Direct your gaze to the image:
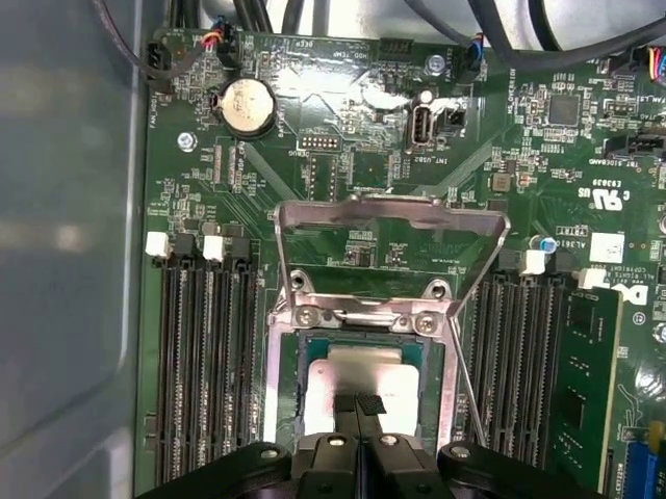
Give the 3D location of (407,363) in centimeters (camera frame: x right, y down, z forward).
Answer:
(3.0, 4.3, 16.3)

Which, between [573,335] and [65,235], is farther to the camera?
[573,335]

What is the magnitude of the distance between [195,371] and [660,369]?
0.192 m

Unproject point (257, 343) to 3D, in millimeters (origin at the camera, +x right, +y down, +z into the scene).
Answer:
(-30, 36, 167)

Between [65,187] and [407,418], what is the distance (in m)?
0.143

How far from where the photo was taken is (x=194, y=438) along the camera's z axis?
0.169 meters

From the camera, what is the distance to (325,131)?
0.164 m

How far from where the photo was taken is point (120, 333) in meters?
0.160

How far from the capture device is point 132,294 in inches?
6.44

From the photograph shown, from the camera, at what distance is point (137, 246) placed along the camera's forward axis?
0.165 meters

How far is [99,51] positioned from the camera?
0.438 ft

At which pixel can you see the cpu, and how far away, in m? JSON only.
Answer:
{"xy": [349, 366], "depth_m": 0.161}

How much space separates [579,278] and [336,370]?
98 mm

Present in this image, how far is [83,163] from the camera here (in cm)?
13.0

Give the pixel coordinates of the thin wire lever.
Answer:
(469,392)

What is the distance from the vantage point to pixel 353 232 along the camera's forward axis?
0.546 ft

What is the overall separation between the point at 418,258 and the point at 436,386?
2.06 inches

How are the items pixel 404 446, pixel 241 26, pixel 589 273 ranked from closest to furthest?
1. pixel 404 446
2. pixel 589 273
3. pixel 241 26

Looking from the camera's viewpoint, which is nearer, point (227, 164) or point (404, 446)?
point (404, 446)
